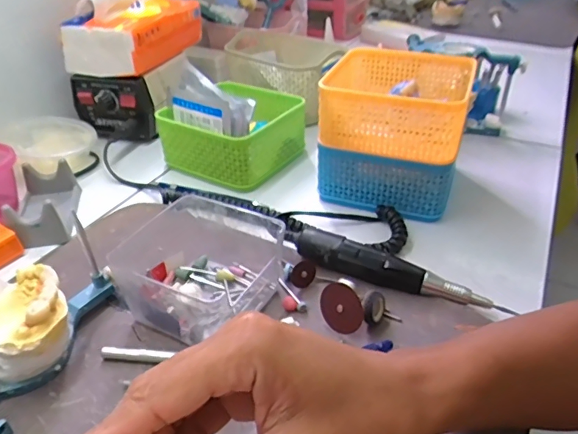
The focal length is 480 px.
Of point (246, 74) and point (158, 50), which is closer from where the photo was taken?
point (158, 50)

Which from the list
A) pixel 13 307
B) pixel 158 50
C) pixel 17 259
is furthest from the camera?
pixel 158 50

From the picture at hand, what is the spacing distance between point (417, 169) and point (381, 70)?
0.493 ft

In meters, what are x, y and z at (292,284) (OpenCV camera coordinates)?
(0.003, 0.054, 0.380)

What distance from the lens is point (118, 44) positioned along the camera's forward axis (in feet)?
1.765

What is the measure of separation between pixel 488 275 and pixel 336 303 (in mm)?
348

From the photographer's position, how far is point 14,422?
11.58 inches

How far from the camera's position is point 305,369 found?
0.187m

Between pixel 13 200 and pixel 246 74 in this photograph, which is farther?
pixel 246 74

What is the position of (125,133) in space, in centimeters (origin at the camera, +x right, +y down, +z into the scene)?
(-19.9, -10.1, 58.1)

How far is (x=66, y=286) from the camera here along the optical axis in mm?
392

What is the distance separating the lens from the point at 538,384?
0.849 ft

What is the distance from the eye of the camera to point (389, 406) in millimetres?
196

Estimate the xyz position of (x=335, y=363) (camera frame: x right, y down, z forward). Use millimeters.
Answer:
(19, 60, 194)

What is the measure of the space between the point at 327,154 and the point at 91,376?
0.900 ft

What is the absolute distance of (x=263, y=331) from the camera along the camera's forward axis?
0.190 metres

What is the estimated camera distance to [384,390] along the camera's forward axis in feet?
0.652

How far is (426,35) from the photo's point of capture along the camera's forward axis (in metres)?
0.991

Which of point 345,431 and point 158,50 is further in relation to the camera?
point 158,50

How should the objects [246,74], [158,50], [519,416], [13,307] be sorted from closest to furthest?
[519,416], [13,307], [158,50], [246,74]

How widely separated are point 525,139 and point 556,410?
1.338 ft

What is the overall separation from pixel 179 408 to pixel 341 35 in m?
0.939

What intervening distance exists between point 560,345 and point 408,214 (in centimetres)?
21.4
